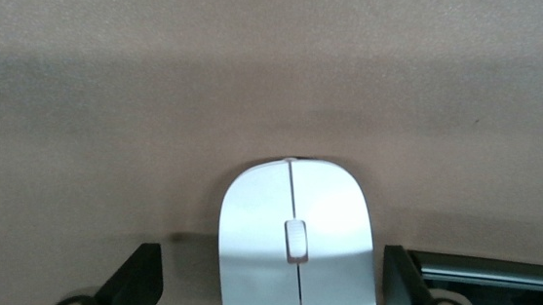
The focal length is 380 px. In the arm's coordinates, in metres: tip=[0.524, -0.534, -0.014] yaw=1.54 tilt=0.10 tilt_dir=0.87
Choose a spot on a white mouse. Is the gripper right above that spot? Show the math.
White mouse: pixel (295, 261)
Spot straight below the gripper: (272, 267)
Gap right in the picture ≈ 0.008 m
Gap up in the picture ≈ 0.018 m
Picture right, in the arm's axes = (cos(yaw), sin(yaw)) = (cos(1.54), sin(1.54)) = (0.031, 1.000)
Picture up, in the arm's axes = (-sin(yaw), cos(yaw)) = (-1.000, 0.031)
Move = gap right × picture right + gap up × picture up = 0.008 × (0.031, 1.000) + 0.018 × (-1.000, 0.031) = (-0.018, 0.009) m
New position = tip + move = (0.524, -0.534) + (-0.018, 0.009) = (0.506, -0.525) m
Distance to move = √((-0.018)² + 0.009²) = 0.02012 m
Lined up (within 0.02 m)? 0.02012 ≥ 0.02, so no
